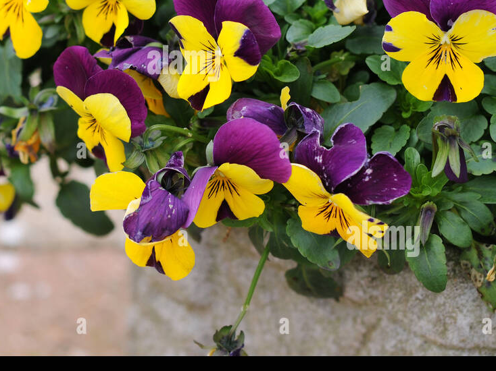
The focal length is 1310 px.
Question: How far back from the lens is the green leaf at (360, 108) in inches? Number only.
Answer: 17

Question: Along the viewing direction, how far away is the surface at (276, 166) in inches? Number only.
Answer: 15

Question: The flower stem at (251, 288) is how far from the camera in inches? Number only.
Answer: 17

Question: Estimate depth: the purple flower petal at (467, 2). Use inches. Number only.
Answer: 16

Question: What's the distance to the surface at (350, 152) from the camera position in inches? Number only.
Answer: 16

